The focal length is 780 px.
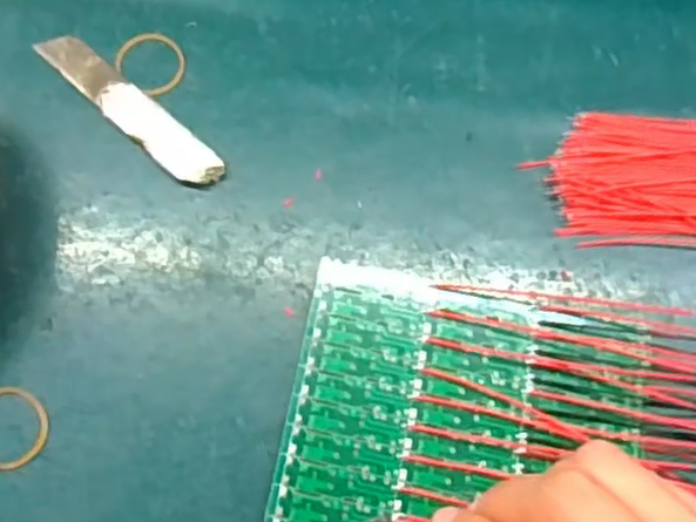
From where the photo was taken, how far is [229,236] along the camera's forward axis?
12.56 inches

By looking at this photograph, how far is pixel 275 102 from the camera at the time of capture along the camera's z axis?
0.334 m

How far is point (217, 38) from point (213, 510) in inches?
7.84

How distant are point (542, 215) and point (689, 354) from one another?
0.248 ft

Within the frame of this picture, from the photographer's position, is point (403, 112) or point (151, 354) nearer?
point (151, 354)

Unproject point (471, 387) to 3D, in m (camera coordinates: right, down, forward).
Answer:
(0.044, 0.046, 0.295)

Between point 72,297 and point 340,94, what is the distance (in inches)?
5.57

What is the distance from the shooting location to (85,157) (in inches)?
12.76

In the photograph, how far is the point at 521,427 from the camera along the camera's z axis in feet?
0.955

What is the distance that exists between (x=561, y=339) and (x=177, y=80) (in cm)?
19.2

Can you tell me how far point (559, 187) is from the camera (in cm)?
32.6

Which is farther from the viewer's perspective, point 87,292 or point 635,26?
point 635,26

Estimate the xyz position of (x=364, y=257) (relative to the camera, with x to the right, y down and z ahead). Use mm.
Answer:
(6, -2, 319)

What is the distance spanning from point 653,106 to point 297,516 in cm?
22.5

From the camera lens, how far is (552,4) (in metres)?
0.355

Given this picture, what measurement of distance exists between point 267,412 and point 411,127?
0.133m

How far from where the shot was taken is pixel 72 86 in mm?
331

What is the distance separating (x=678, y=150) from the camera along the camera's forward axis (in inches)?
13.00

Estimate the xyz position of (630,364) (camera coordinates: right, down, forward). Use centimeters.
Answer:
(10.3, 3.7, 30.0)

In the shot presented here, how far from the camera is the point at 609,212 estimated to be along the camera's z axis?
325 millimetres
